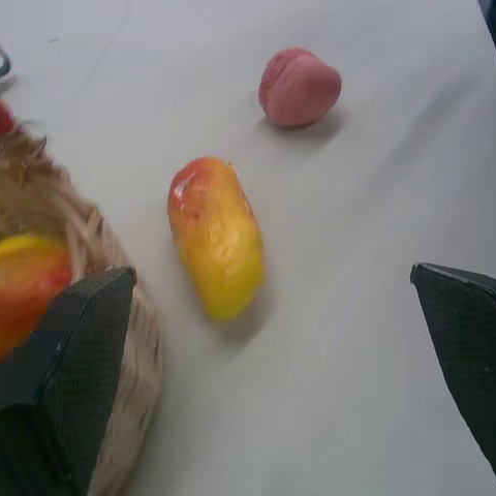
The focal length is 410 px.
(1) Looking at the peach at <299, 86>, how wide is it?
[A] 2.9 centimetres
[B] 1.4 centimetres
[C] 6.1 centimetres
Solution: C
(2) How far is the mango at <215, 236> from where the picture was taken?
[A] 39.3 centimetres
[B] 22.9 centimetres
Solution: B
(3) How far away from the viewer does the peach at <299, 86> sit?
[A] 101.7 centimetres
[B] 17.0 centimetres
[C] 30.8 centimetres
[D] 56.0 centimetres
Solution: C
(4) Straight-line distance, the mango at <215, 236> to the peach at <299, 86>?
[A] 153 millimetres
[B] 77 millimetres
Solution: A
